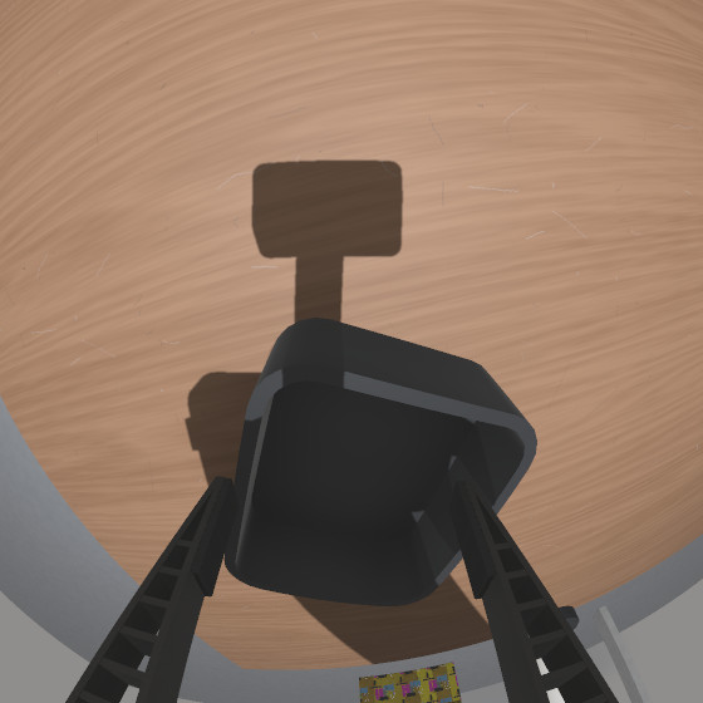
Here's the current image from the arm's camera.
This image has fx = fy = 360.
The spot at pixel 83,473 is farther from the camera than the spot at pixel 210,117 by 2.6 inches.
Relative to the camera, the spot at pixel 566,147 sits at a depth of 4.7 inches.
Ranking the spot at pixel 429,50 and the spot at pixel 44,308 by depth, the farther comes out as the spot at pixel 44,308.
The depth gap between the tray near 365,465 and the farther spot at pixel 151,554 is 1.4 inches.
